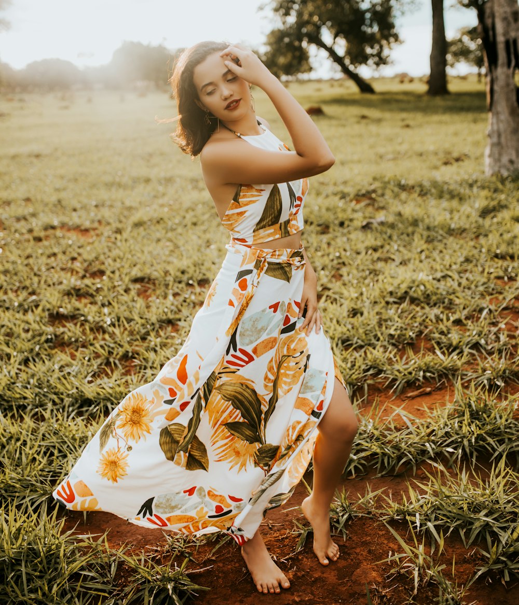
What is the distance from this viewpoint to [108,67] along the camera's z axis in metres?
63.0

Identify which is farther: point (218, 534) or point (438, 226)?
point (438, 226)

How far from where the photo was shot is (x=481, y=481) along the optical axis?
7.00ft

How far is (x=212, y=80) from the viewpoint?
5.46ft

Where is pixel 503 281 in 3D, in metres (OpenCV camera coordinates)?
(2.03, -0.17, 3.80)

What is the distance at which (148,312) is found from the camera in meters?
3.83

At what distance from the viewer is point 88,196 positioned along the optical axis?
7633 mm

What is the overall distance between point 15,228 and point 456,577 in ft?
20.9

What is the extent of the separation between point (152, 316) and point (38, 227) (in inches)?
134

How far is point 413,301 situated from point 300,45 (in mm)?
22818

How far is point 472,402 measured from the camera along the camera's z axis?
2432 mm

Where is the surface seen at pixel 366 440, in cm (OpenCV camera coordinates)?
(57, 73, 242)

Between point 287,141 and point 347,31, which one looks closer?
point 287,141

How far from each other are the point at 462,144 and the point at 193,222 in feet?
19.7

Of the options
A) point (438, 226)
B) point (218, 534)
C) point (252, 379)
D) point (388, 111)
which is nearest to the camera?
point (252, 379)

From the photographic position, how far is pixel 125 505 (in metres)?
1.88

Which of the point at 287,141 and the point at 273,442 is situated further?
the point at 287,141

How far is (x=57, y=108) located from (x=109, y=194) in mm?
21423

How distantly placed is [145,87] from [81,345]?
4532 cm

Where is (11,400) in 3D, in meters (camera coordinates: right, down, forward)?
(-1.60, 0.63, 2.95)

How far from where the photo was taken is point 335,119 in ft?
46.7

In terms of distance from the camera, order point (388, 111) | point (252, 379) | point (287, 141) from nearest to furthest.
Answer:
point (252, 379), point (287, 141), point (388, 111)

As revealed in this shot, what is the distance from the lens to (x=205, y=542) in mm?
2076
